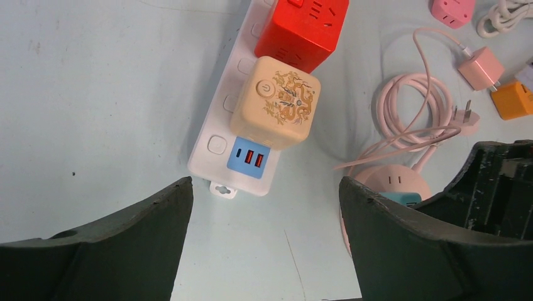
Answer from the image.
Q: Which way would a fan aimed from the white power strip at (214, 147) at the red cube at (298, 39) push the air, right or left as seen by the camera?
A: Right
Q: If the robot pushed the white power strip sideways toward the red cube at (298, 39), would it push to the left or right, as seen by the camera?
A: Right
